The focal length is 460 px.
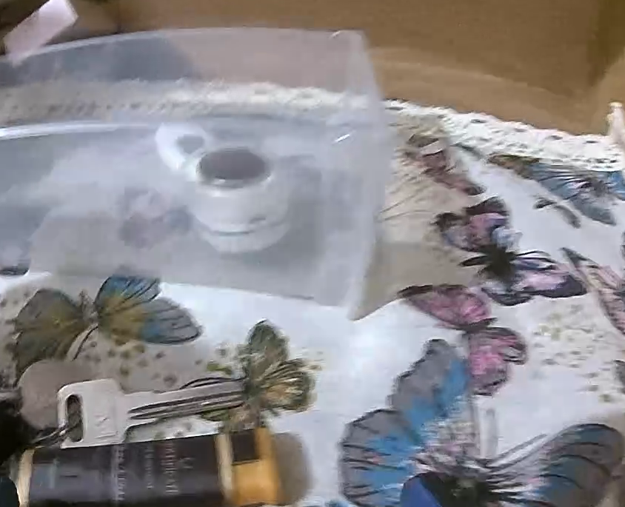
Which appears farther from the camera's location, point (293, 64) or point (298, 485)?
point (293, 64)

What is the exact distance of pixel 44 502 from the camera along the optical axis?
96 millimetres

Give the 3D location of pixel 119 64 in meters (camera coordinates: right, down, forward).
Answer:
(-0.123, -0.139, 0.281)

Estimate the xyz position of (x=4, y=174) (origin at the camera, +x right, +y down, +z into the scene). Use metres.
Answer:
(-0.114, -0.037, 0.146)

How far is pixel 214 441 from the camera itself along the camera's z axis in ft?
0.388

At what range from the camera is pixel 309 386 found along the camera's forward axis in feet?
0.485

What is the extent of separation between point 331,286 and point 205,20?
0.310 metres

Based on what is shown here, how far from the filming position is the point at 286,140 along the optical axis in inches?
5.32

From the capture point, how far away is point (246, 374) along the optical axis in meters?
0.148

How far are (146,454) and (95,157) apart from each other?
0.099 metres

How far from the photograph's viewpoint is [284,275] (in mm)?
171

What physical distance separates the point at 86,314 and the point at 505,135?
1.004ft

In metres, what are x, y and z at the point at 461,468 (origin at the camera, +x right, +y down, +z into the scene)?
(0.050, 0.064, 0.128)

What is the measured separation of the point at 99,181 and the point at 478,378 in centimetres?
15.2

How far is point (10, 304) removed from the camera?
0.536 feet

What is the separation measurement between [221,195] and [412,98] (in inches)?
11.80

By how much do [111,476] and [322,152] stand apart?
11.2 cm

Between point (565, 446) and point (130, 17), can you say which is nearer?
point (565, 446)

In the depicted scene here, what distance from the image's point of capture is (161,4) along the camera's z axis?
0.354m

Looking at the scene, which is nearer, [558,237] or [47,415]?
[47,415]

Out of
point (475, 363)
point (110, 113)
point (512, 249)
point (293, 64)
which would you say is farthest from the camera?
point (110, 113)

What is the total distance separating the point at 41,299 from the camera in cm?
16.7

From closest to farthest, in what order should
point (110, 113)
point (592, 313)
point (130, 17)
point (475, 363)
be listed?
point (475, 363)
point (592, 313)
point (110, 113)
point (130, 17)
